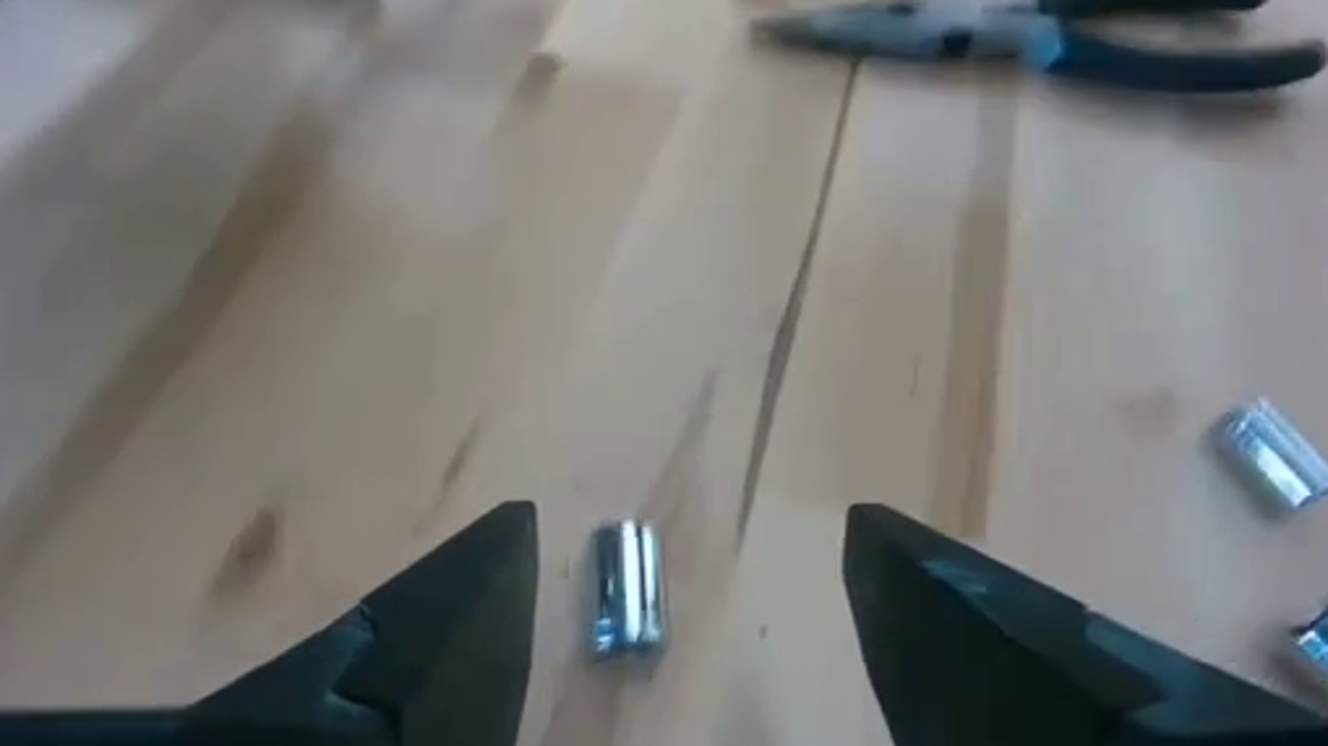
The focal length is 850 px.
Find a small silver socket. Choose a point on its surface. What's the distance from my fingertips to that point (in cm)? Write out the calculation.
Where the fingertips would meet: pixel (696, 537), depth ≈ 11.0 cm
Small silver socket: pixel (624, 593), depth ≈ 14.5 cm
Ahead = object depth − fingertip depth = 14.5 − 11.0 = 3.5 cm
Right of the fingertips ≈ -0.9 cm
Down from the fingertips ≈ 1.6 cm
Distance = √(ahead² + right² + down²) = √(3.5² + (-0.9)² + 1.6²) = 4.0 cm
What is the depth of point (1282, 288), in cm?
19.5
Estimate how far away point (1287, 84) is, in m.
0.238
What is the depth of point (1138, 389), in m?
0.177
